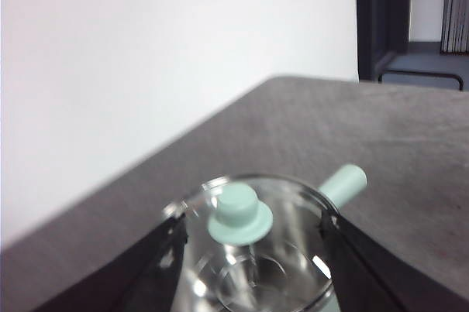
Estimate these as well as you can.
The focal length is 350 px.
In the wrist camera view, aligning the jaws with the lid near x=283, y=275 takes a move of 26 millimetres to the right and 162 millimetres down.
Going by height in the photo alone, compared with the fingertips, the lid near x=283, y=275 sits lower.
